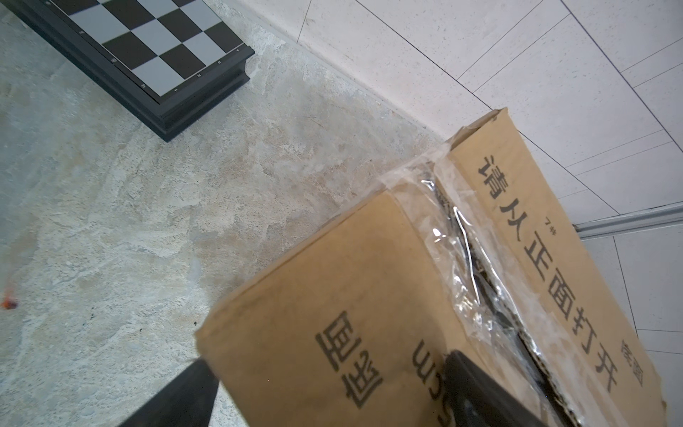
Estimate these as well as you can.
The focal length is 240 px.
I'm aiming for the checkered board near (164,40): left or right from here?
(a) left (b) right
(a)
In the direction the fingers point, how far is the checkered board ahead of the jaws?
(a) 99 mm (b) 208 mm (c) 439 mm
(b)
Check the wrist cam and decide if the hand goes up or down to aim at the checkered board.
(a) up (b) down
(a)
